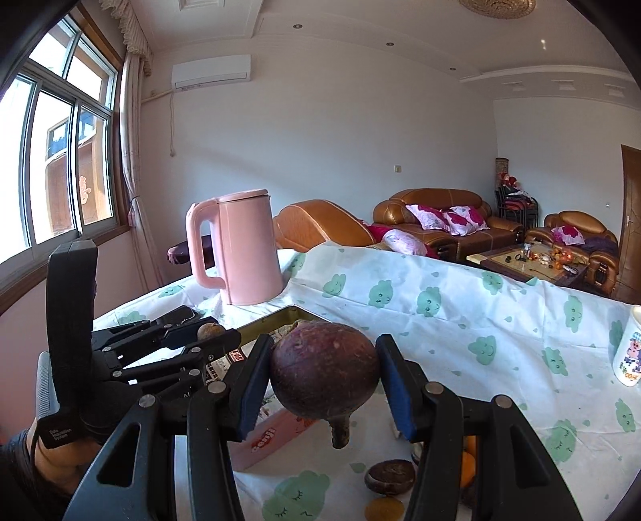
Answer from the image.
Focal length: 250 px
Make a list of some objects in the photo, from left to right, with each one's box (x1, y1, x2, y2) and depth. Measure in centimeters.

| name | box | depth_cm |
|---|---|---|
| pink electric kettle | [186, 189, 284, 305] | 44.6 |
| pink tin box | [206, 306, 326, 471] | 18.0 |
| dark brown dried fruit | [270, 322, 380, 448] | 8.9 |
| brown leather sofa | [273, 200, 456, 260] | 154.1 |
| dark brown dried fruit | [365, 459, 416, 496] | 13.2 |
| brown leather sofa | [373, 188, 523, 260] | 253.9 |
| pink floral pillow | [381, 229, 427, 256] | 143.0 |
| pink floral pillow | [406, 205, 450, 232] | 232.1 |
| pink floral pillow | [443, 212, 476, 236] | 240.5 |
| pink floral pillow | [450, 206, 490, 231] | 263.9 |
| wooden coffee table | [467, 244, 588, 288] | 149.6 |

